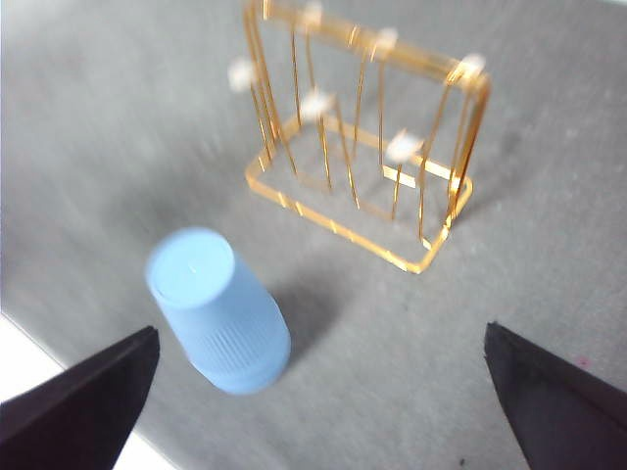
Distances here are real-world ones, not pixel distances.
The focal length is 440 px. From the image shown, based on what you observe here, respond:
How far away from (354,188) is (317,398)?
0.22 metres

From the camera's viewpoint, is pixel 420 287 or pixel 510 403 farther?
pixel 420 287

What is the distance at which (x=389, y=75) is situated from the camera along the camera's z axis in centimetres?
59.1

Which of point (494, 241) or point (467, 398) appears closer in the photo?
point (467, 398)

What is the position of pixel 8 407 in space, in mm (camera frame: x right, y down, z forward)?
(-57, 32, 81)

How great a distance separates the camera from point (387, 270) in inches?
17.09

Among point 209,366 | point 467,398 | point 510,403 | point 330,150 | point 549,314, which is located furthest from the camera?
point 330,150

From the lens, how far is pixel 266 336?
1.163ft

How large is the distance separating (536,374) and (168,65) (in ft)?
2.22

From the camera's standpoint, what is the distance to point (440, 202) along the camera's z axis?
471 mm

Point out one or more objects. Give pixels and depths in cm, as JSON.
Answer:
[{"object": "holder", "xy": [368, 137], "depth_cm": 53.3}]

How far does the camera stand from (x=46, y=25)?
740mm

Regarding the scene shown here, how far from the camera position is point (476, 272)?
0.42m

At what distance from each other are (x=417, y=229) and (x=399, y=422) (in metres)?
0.19

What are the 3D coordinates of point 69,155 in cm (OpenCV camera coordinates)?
(-32.4, -10.1, 57.0)

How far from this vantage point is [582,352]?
14.67 inches

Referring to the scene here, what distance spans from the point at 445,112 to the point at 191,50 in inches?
15.22

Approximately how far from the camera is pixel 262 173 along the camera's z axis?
1.704 feet
